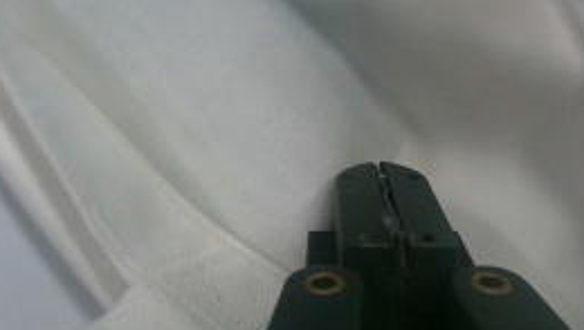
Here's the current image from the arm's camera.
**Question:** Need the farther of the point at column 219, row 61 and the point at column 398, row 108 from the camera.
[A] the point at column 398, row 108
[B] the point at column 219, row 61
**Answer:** A

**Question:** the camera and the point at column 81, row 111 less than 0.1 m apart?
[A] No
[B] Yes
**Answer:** A

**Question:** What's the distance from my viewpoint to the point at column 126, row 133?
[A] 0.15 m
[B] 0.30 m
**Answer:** A

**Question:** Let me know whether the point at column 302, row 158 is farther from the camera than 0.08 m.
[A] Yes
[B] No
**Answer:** A

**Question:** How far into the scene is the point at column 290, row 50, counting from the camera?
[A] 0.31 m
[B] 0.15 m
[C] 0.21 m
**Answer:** B

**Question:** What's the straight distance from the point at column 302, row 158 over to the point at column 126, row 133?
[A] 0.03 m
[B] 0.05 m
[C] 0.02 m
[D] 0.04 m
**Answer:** B

